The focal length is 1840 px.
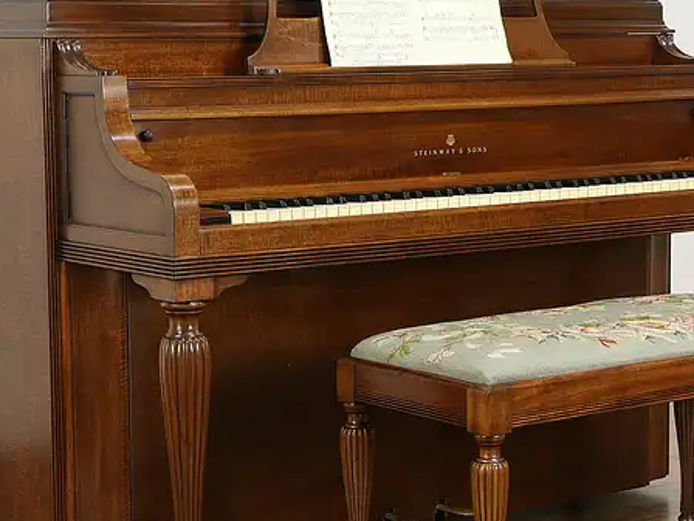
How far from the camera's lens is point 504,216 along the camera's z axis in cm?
346

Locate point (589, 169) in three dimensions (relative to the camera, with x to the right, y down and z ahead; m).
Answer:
(0.50, -0.19, 3.82)

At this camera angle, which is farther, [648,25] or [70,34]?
[648,25]

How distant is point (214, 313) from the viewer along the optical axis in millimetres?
3517

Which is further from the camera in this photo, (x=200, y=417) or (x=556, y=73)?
(x=556, y=73)

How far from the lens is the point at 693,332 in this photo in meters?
3.23

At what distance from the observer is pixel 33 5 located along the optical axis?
333 centimetres

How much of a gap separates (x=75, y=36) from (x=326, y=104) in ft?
1.60

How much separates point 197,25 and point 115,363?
649 mm

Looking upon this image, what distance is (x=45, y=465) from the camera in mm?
3416

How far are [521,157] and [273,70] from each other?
602 millimetres

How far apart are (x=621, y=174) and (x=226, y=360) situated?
3.03 ft

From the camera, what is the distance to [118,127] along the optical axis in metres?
3.17

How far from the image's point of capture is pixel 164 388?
3.09 meters

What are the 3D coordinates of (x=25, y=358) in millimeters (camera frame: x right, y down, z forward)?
(-600, 184, 3437)

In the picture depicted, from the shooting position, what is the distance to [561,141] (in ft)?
12.4

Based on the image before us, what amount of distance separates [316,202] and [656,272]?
1.17m

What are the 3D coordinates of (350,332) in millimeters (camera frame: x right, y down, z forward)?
(8, 145, 3693)

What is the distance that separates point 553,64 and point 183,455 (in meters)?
1.24

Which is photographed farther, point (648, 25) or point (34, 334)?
point (648, 25)

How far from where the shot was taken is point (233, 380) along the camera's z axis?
3.56m
